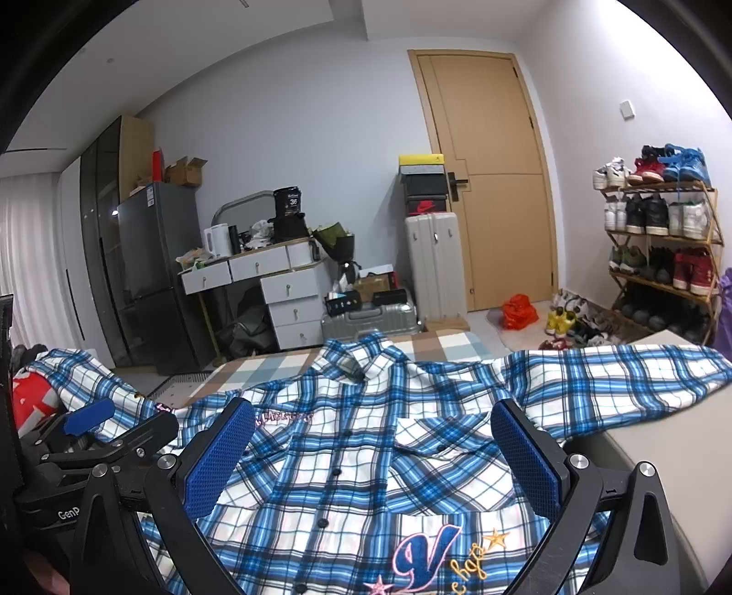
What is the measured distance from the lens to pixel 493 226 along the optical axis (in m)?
1.74

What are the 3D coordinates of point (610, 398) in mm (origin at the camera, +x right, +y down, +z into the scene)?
(295, 103, 252)

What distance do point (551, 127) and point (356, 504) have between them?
2.28m

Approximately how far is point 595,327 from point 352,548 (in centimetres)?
164.3

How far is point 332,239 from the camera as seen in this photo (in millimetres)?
1600

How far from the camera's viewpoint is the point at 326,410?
1.411ft

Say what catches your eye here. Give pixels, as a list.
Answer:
- pale tabletop (659, 462)

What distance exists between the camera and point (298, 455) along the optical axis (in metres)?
0.34

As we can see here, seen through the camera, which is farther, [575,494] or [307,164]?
[307,164]

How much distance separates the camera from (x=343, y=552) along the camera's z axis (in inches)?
7.69

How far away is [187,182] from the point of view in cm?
158.9

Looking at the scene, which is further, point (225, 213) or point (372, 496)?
point (225, 213)

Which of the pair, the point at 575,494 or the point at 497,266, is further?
the point at 497,266

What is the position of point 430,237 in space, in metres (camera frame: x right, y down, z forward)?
(0.291, -0.408, 1.417)

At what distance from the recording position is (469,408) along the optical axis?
1.242 ft

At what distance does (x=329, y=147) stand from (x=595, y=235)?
1.79m

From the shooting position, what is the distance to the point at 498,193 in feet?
5.44

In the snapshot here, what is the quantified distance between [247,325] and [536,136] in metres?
2.39
